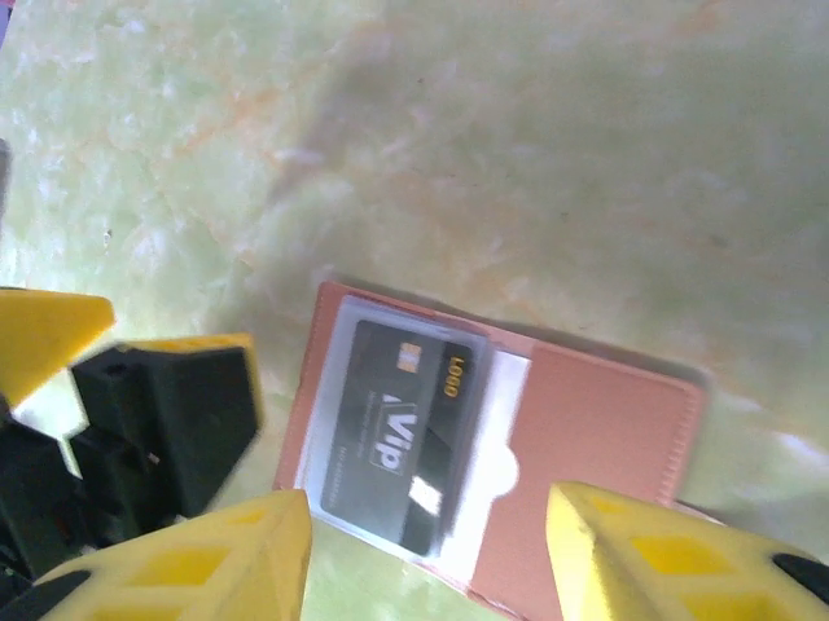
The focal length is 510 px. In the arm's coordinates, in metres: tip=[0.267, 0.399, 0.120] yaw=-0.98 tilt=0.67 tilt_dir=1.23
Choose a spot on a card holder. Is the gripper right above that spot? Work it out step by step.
Card holder: at (596, 440)
Spot straight below the gripper: (549, 429)
Gap right in the image ≈ 0.015 m
Gap up in the image ≈ -0.004 m
Image right, in the arm's axes = (cos(yaw), sin(yaw)) = (cos(-0.98), sin(-0.98)) = (0.557, -0.830)
Image up, in the arm's axes = (-sin(yaw), cos(yaw)) = (0.830, 0.557)
Move = gap right × image right + gap up × image up = 0.015 × (0.557, -0.830) + (-0.004) × (0.830, 0.557) = (0.005, -0.015) m
New position = tip + move = (0.267, 0.399) + (0.005, -0.015) = (0.272, 0.384) m
Length of the move = √(0.005² + (-0.015)²) = 0.016 m
Lined up (within 0.02 m)? 0.016 < 0.02, so yes
